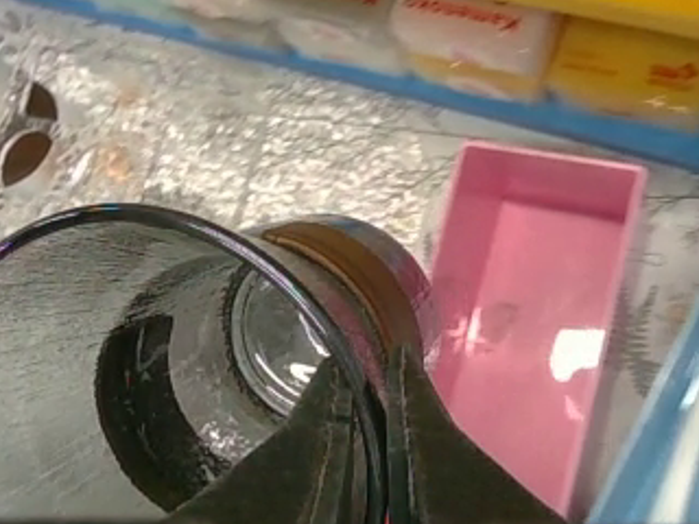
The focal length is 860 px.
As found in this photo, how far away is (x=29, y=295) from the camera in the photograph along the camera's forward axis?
5.99 inches

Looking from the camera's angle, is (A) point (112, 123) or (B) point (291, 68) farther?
(A) point (112, 123)

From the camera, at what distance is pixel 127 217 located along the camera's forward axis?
0.134 meters

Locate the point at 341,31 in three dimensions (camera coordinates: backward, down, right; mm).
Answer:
(-400, -107, -3)

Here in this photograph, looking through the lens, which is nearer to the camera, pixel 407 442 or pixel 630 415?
pixel 407 442

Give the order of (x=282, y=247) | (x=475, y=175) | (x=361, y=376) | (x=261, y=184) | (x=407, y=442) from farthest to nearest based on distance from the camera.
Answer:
(x=261, y=184) → (x=475, y=175) → (x=282, y=247) → (x=361, y=376) → (x=407, y=442)

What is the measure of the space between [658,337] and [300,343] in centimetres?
22.5

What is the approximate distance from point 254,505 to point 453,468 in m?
0.023

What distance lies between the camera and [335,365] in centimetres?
13.5

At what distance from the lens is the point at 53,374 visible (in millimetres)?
168

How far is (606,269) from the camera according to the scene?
38.2 centimetres

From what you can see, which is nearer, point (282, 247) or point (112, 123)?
point (282, 247)

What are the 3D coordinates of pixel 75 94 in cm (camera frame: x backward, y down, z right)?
(-53.2, -10.2, -16.8)

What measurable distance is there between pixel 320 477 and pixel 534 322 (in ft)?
1.019

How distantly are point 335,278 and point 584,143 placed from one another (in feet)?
0.899

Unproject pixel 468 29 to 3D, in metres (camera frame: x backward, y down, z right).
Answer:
(-0.366, -0.100, 0.051)

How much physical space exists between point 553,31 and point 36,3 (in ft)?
1.155

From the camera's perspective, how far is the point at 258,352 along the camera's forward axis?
0.202m

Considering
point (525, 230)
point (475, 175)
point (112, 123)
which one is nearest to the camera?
point (475, 175)

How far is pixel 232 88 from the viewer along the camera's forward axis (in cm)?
48.8

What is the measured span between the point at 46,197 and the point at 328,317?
0.434 m

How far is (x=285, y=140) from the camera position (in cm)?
46.7

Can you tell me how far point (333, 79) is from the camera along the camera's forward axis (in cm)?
46.2
